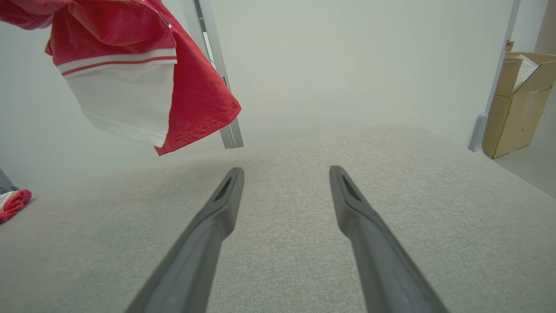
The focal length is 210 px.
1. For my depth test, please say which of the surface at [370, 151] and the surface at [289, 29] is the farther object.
The surface at [289, 29]
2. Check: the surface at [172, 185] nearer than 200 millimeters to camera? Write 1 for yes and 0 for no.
0
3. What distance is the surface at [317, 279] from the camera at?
211 millimeters
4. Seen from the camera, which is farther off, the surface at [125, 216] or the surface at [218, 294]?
The surface at [125, 216]
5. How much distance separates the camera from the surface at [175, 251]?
64 millimeters
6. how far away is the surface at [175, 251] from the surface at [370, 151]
406 millimeters
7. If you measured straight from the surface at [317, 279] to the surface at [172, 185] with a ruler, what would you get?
298 millimeters
